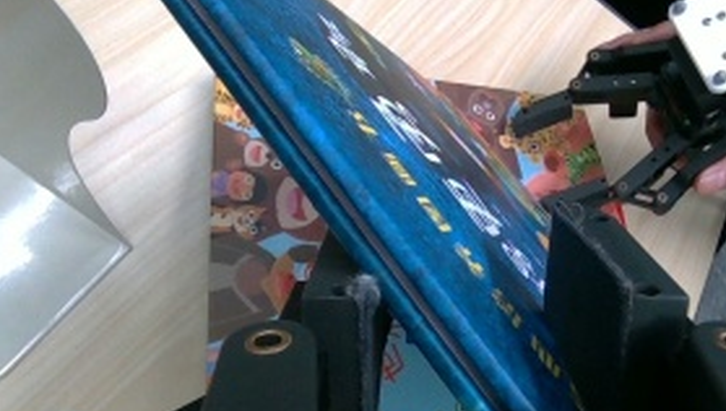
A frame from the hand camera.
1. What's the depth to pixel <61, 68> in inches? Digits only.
7.8
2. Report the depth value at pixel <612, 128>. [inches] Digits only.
17.6
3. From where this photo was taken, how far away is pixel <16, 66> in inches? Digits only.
8.4
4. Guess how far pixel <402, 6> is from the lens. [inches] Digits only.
17.4
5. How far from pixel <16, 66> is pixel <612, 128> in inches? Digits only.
15.9
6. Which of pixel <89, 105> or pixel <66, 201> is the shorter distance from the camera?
pixel <89, 105>
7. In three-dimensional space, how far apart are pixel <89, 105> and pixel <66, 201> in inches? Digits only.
4.5
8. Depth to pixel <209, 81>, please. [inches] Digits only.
14.2
